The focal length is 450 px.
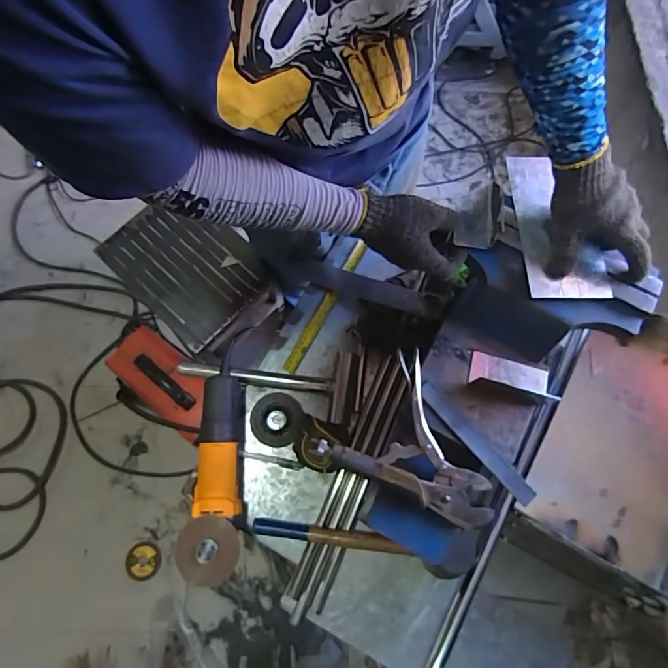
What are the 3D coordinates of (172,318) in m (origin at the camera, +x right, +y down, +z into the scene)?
(-0.346, -0.034, 0.943)

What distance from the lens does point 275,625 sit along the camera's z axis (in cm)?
112.8

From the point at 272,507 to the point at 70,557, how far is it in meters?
0.758

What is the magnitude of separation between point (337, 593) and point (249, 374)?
353 millimetres

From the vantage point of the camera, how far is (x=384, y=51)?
13.42 inches

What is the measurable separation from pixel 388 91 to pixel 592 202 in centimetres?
27.0

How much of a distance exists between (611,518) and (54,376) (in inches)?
53.66

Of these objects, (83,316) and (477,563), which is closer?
(477,563)

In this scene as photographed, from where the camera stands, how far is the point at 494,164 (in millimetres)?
1496

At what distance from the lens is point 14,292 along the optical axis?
135.0cm

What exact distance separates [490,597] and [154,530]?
0.863m

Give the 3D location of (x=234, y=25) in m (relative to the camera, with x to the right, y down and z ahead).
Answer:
(-0.059, -0.182, 0.252)

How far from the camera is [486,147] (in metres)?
1.524

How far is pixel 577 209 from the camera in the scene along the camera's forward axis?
1.651 ft

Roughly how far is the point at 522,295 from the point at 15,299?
143.3cm

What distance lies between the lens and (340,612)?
67.0 cm

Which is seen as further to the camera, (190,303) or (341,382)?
(190,303)

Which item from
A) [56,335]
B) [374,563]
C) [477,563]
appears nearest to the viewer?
[477,563]

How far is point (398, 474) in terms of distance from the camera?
1.815ft

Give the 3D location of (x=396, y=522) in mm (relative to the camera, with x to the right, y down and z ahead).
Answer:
(75, 227, 555)

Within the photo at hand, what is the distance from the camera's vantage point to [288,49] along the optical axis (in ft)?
1.018

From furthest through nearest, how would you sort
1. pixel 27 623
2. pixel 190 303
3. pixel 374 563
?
pixel 27 623, pixel 190 303, pixel 374 563
